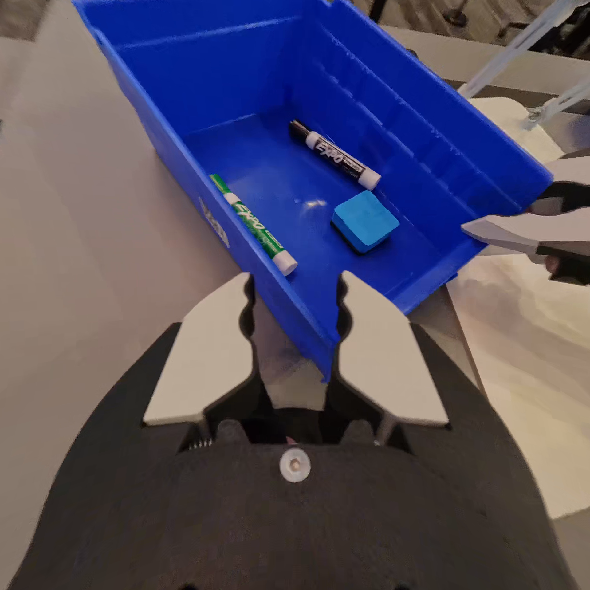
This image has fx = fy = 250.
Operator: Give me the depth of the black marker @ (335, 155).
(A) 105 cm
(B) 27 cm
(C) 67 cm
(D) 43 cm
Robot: B
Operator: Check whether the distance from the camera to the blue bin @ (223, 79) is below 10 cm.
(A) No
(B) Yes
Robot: A
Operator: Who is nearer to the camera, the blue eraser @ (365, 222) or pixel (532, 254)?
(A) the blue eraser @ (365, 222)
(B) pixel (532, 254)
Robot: B
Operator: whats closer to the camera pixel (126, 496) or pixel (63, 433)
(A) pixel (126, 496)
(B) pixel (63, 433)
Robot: A
